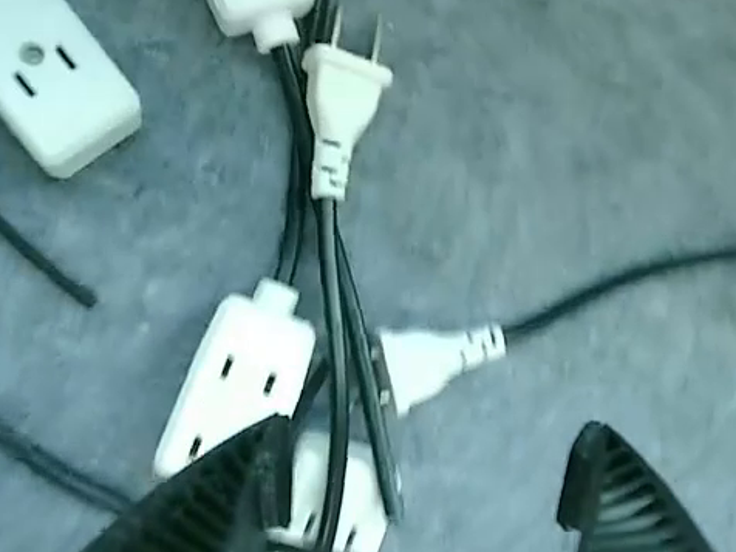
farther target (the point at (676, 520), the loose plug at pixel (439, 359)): the loose plug at pixel (439, 359)
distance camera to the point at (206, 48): 0.201 m
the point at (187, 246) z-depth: 0.200 m
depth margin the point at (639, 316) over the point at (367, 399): 0.031 m
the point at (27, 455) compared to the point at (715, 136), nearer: the point at (27, 455)
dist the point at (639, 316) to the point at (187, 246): 0.144 m
